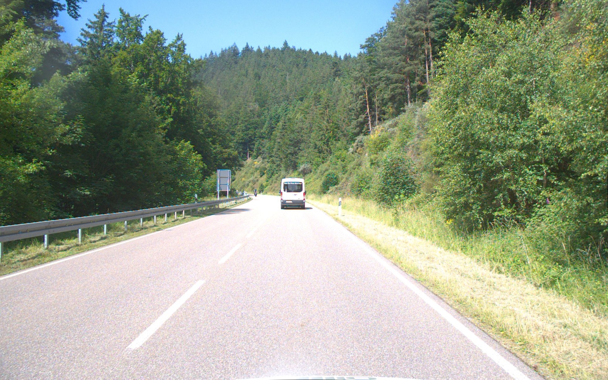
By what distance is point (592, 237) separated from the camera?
33.3 feet

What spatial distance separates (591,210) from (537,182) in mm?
6866

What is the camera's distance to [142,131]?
3245 cm

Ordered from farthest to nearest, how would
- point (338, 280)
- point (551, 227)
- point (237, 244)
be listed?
point (237, 244) > point (551, 227) > point (338, 280)

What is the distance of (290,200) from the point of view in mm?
40818

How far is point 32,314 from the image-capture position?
247 inches

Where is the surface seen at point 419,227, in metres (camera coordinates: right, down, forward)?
(3.87, 1.34, 17.92)

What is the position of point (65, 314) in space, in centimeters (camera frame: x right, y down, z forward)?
(-304, 151, 637)

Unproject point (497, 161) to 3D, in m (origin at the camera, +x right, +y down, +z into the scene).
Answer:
(4.86, -0.62, 13.19)

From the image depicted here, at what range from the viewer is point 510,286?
8297 mm

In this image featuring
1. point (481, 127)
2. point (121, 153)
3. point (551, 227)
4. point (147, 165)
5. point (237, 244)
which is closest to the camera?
point (551, 227)

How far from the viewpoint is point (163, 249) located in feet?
43.4

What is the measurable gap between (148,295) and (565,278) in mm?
6515

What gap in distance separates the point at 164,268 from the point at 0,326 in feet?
14.4

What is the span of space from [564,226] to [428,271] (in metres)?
4.04

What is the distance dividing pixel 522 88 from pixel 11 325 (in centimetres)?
1264

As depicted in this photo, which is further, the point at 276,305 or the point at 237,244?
the point at 237,244

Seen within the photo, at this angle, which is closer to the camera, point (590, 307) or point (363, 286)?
point (590, 307)

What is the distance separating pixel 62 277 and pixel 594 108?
940 centimetres

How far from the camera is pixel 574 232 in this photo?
33.8 ft

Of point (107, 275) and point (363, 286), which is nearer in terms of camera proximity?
point (363, 286)

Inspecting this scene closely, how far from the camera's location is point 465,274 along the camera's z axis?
9.26 m

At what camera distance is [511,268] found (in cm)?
992
